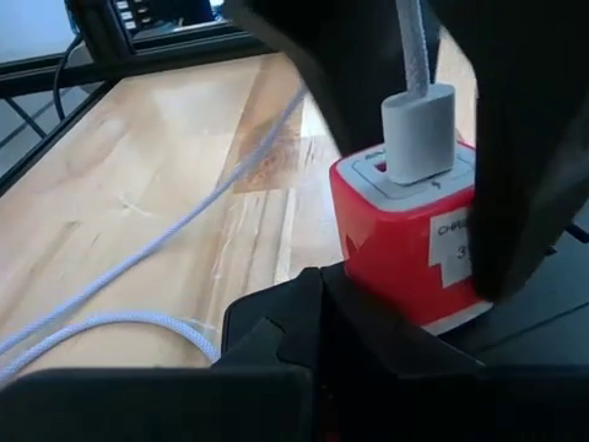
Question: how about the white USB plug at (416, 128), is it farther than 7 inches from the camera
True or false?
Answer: False.

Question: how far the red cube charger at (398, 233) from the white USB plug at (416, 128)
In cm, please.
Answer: About 2.2 centimeters.

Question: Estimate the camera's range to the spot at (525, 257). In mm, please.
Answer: About 85 millimeters.

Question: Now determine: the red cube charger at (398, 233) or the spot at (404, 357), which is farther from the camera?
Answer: The red cube charger at (398, 233).

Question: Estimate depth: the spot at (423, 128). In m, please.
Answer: About 0.081 meters.

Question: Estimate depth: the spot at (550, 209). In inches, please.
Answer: About 3.0 inches.

